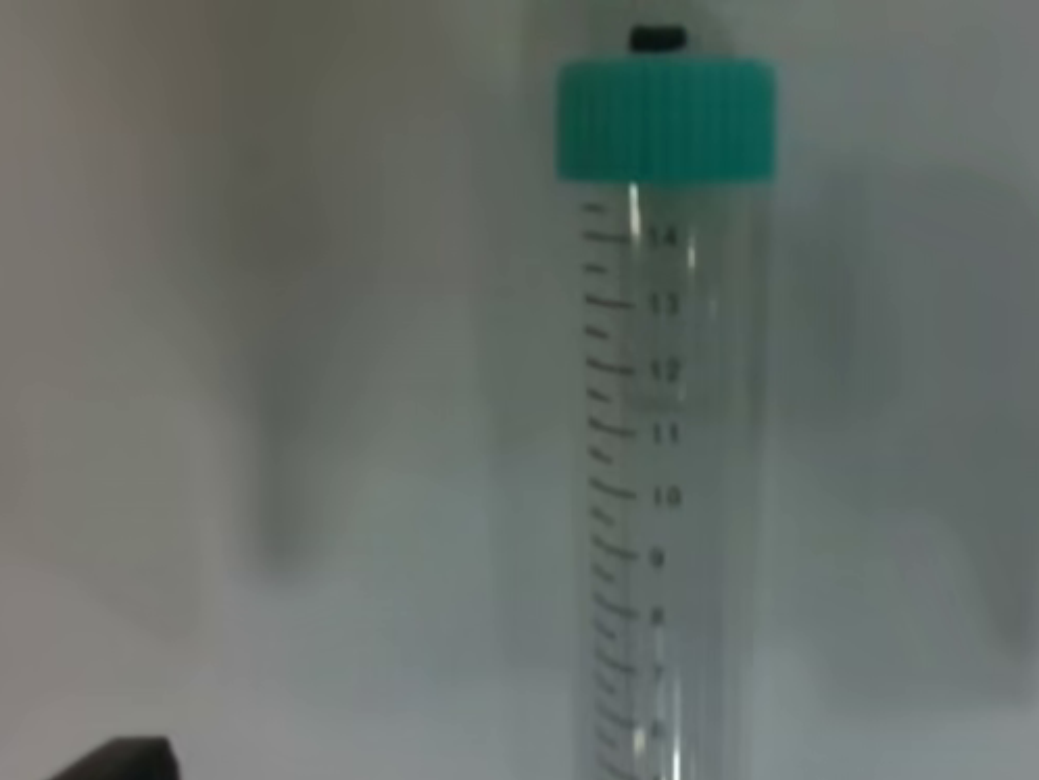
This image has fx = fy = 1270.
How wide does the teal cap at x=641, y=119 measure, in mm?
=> 13 millimeters
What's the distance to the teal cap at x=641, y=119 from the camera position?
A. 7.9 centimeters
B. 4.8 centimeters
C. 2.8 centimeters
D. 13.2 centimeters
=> D
